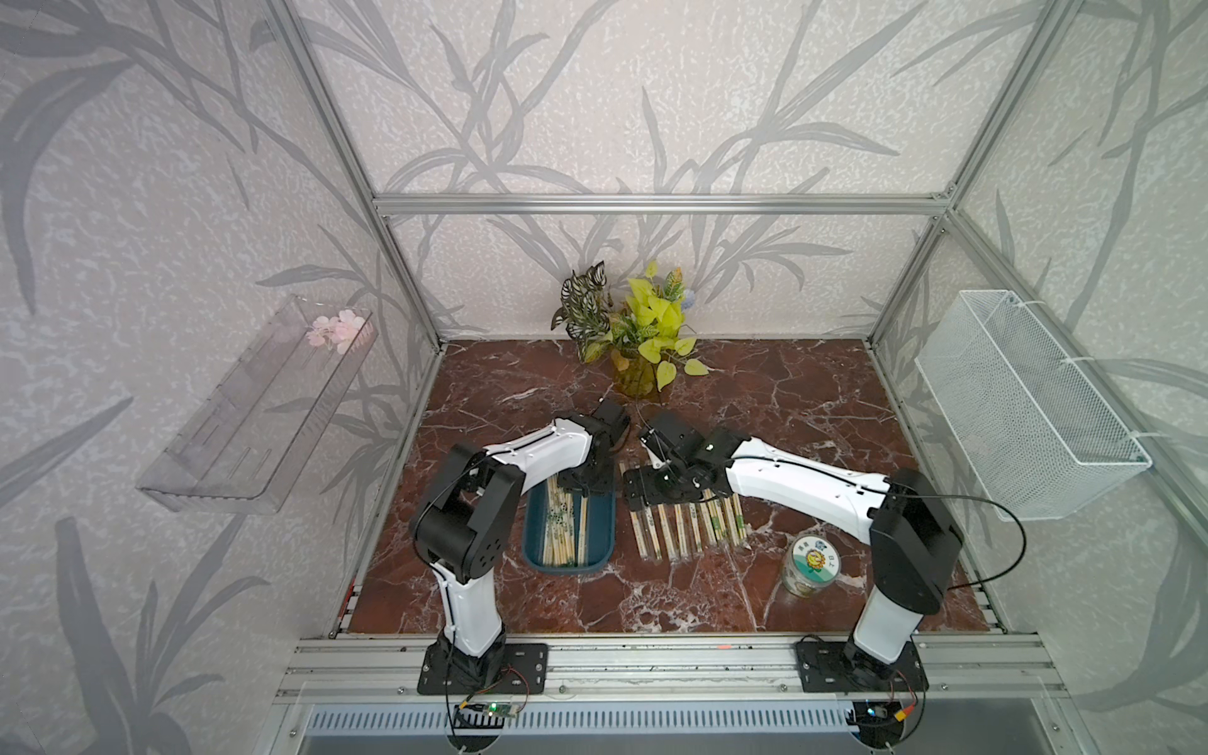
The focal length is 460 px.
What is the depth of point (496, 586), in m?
0.84
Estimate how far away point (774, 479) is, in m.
0.55
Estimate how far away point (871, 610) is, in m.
0.58
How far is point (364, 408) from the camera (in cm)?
96.7
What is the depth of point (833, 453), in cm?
102.0
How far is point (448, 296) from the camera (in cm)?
116.4
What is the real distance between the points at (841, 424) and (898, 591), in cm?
62.4
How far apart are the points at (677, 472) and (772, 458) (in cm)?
16.7
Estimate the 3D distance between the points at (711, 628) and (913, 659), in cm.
32.5
